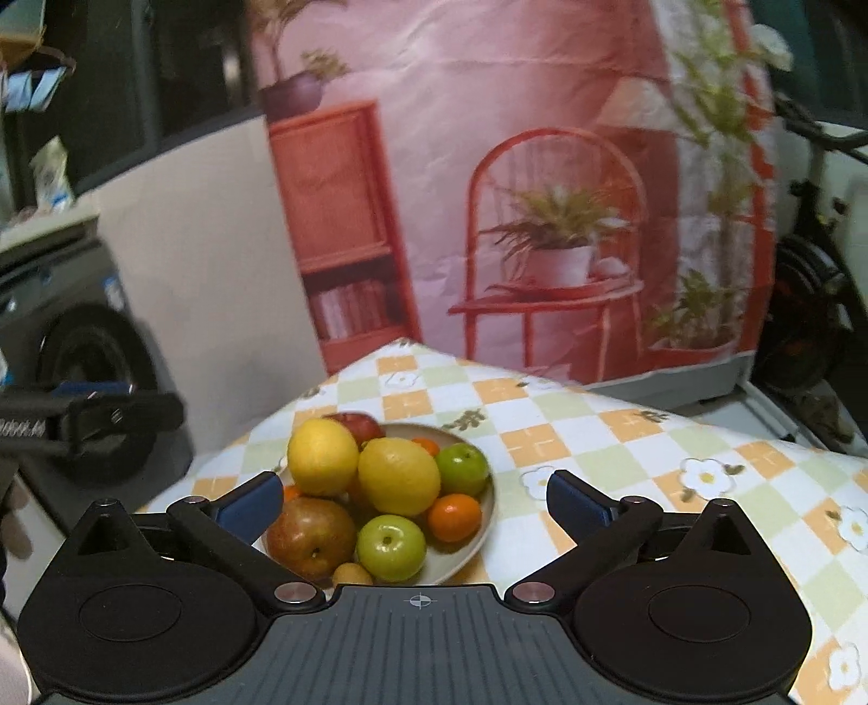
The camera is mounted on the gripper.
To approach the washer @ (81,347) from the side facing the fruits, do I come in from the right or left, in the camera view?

right

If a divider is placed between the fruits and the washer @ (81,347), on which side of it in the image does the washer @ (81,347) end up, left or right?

left

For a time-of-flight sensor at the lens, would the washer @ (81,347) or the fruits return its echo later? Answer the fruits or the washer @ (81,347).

the washer

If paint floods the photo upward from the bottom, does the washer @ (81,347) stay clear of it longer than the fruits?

yes

